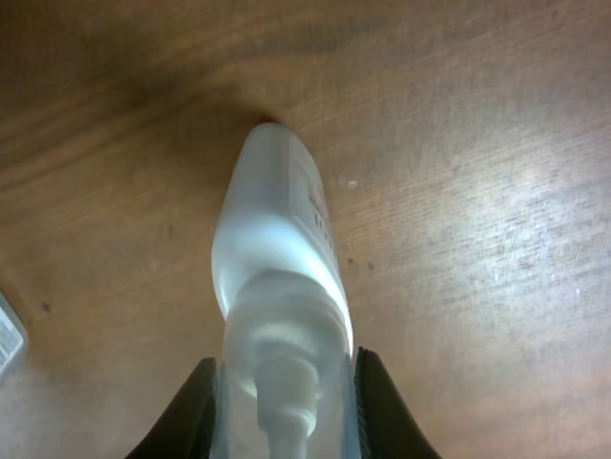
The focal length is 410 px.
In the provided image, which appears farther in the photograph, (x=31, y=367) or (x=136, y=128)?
(x=31, y=367)

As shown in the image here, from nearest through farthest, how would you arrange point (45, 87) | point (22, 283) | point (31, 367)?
1. point (45, 87)
2. point (22, 283)
3. point (31, 367)

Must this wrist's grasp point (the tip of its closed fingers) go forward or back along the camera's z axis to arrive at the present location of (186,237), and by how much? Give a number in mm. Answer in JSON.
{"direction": "forward", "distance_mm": 109}

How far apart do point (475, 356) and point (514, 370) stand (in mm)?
28

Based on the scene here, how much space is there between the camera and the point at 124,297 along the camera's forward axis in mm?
215

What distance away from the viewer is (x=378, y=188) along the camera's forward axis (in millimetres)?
200

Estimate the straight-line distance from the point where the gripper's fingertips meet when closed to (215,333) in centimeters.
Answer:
14.3

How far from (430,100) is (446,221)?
0.195ft

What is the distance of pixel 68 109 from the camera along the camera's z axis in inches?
6.79

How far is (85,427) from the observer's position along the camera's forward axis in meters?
0.255

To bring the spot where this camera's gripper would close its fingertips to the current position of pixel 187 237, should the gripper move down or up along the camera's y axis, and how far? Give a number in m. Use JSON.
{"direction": "up", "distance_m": 0.030}

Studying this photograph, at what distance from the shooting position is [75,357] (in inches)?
9.06

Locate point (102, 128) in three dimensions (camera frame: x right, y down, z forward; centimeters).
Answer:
(-9.2, -4.6, 17.7)

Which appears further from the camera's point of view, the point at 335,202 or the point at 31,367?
the point at 31,367

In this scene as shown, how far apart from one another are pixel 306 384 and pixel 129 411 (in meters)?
0.223

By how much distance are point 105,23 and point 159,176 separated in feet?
0.221

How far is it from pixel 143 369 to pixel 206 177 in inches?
4.99

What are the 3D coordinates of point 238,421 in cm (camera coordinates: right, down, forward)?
(-1.2, 3.5, 7.4)

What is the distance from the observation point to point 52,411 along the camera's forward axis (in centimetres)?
24.7

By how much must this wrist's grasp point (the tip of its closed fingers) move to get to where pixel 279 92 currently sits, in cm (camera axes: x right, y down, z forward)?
(-0.1, -9.4, 8.4)

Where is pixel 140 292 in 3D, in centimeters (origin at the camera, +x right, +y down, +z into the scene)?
(-8.9, 3.4, 21.5)

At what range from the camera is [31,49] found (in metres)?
0.161

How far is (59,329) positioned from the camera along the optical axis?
0.221 metres

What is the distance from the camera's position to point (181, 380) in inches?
9.55

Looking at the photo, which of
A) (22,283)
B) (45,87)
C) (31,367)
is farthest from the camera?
(31,367)

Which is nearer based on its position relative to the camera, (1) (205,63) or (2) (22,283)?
(1) (205,63)
